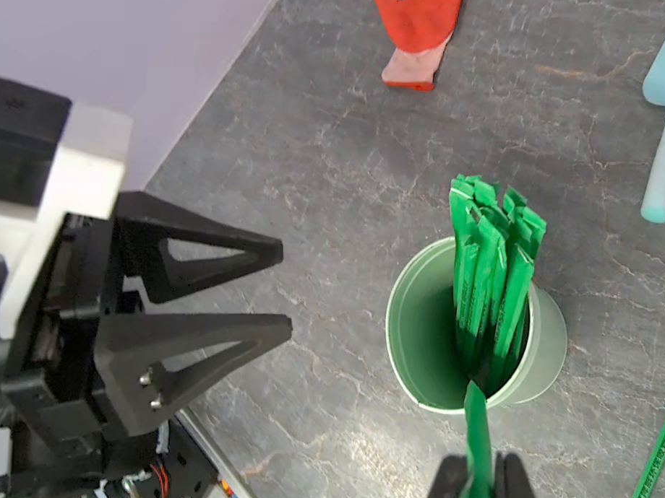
lens-to-surface at 366,385 distance (centimetres): 51
the surface at 647,491 observed depth (centimetres): 34
front-most of the surface at 54,147, the surface at 426,34: surface at 54,147
more remote of the surface at 261,253 and the surface at 351,24: surface at 351,24
straight-line distance the surface at 351,24 to the surface at 261,253 (centimetres): 43
the surface at 249,3 depth value (centimetres): 73
estimated 3D distance, the surface at 249,3 to the surface at 647,491 (centimetres): 73
the surface at 426,34 → the surface at 366,385 length (centimetres): 38
